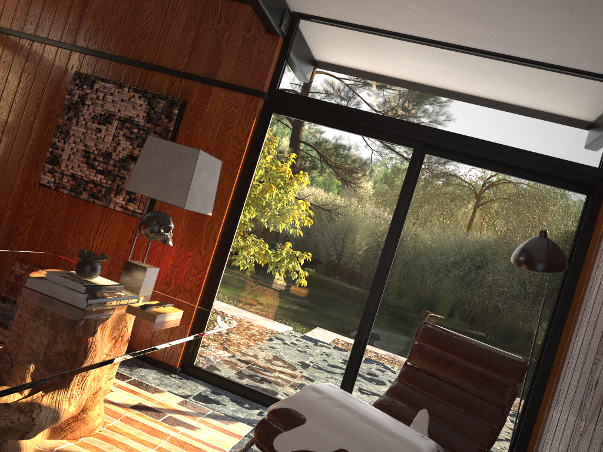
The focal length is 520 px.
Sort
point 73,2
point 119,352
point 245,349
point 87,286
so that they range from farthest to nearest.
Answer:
point 73,2 > point 245,349 > point 87,286 > point 119,352

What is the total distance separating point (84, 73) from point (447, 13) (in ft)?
8.43

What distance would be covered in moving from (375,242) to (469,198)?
2.12ft

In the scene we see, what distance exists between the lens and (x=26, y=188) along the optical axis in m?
3.86

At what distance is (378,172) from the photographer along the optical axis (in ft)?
11.0

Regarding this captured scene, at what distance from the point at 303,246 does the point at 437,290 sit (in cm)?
89

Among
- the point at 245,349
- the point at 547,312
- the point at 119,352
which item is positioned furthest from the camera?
the point at 245,349

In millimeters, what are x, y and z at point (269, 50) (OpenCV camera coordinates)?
(-216, -1184, 3519)

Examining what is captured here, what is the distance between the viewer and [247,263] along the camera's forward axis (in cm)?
351

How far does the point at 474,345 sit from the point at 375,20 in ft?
6.80

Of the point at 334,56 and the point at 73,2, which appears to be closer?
the point at 334,56

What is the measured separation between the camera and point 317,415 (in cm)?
202

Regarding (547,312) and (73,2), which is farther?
(73,2)

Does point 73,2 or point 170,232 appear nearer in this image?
point 170,232

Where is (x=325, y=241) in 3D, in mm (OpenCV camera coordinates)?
(156, 102, 3409)

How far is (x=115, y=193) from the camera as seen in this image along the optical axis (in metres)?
3.61

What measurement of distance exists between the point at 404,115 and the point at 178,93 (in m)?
1.56

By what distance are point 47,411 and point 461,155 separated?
8.65 feet

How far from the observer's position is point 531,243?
2.53 meters

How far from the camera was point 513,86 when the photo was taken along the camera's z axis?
3.23 m

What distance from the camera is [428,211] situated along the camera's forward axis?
10.9ft

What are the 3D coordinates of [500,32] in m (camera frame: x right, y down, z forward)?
(1.14, -1.11, 2.99)

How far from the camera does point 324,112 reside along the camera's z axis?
3463mm
